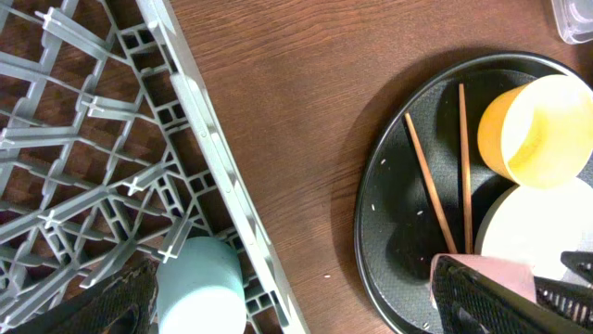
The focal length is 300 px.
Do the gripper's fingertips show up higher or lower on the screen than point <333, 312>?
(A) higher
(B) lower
(A)
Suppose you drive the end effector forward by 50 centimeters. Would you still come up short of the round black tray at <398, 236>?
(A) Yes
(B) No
(B)
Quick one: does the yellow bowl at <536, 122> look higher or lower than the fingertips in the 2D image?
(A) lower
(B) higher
(B)
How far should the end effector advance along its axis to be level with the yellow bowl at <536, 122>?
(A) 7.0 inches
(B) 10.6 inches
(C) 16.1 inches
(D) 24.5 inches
(B)
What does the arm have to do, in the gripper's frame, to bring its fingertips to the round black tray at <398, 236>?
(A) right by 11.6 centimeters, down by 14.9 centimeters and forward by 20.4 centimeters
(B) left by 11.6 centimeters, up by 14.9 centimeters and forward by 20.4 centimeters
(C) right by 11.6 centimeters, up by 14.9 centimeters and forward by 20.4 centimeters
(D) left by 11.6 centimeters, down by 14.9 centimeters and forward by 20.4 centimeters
(A)
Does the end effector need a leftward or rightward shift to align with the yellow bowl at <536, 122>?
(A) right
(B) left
(A)
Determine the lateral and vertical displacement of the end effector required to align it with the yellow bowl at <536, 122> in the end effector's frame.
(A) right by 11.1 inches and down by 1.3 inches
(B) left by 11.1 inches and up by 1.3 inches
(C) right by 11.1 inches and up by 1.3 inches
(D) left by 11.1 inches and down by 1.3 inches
(A)
